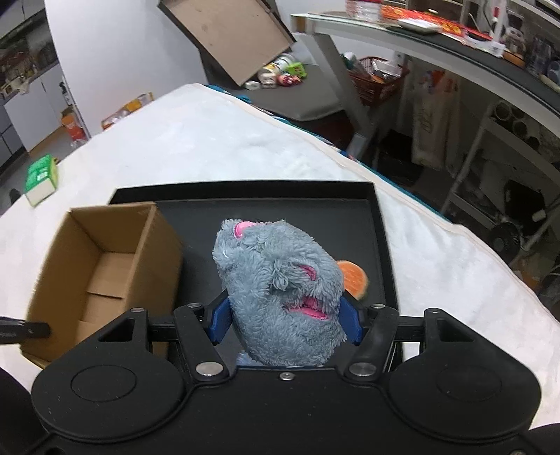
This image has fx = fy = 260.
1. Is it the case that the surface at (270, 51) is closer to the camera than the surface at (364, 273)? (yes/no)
no
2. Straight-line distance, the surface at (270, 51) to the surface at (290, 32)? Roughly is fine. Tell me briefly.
Roughly 147 mm in a straight line.
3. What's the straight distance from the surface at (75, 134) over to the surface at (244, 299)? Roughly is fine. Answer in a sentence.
The distance is about 2356 mm.
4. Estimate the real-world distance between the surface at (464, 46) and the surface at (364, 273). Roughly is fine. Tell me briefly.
Approximately 390 mm.
